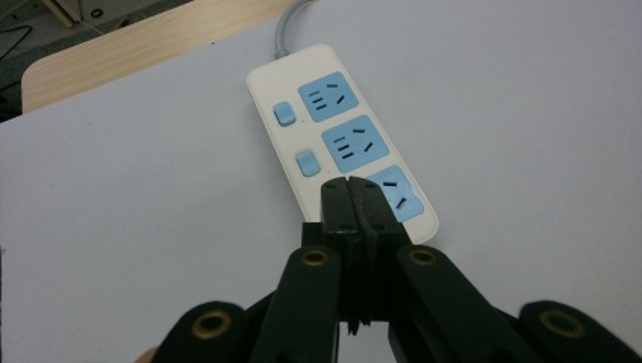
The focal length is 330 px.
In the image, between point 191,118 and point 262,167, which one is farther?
point 191,118

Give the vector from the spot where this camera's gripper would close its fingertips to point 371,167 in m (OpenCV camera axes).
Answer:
(0.022, -0.017, 0.091)

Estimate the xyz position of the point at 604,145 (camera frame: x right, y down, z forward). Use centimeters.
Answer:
(20.1, -2.6, 23.1)

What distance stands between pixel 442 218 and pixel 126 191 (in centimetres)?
23.1

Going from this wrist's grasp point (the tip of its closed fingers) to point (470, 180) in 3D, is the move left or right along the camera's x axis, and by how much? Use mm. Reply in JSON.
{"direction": "right", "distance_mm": 94}

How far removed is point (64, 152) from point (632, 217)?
41.7 centimetres

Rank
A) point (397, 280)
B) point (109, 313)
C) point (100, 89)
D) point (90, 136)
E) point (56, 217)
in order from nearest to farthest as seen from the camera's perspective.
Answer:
point (397, 280), point (109, 313), point (56, 217), point (90, 136), point (100, 89)

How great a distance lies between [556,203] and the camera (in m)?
0.217

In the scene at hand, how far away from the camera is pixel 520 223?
8.41 inches

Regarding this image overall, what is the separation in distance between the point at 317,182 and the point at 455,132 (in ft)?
0.381

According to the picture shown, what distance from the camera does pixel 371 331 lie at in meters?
0.195

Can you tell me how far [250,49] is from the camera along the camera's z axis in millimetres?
296

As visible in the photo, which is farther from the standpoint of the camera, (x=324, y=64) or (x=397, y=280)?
(x=324, y=64)

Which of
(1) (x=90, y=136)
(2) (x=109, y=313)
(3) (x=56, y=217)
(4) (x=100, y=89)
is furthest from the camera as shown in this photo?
(4) (x=100, y=89)

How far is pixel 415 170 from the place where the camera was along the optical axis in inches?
9.25

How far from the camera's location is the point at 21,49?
137.6cm

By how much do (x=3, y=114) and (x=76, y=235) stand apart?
4.727 ft

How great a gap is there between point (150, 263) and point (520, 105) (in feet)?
0.962

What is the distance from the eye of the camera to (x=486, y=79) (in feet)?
0.859

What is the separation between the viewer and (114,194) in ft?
0.810

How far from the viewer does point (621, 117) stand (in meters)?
0.239

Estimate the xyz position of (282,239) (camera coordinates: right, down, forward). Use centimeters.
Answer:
(-2.6, 3.9, 22.2)

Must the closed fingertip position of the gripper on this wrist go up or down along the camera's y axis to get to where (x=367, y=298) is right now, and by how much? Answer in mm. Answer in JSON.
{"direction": "down", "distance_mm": 21}

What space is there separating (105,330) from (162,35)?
0.287 metres

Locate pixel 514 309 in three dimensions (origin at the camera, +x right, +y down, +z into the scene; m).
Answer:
(0.115, 0.076, 0.194)

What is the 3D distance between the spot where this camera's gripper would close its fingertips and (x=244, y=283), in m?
0.129

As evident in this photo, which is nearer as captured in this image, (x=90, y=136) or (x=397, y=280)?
(x=397, y=280)
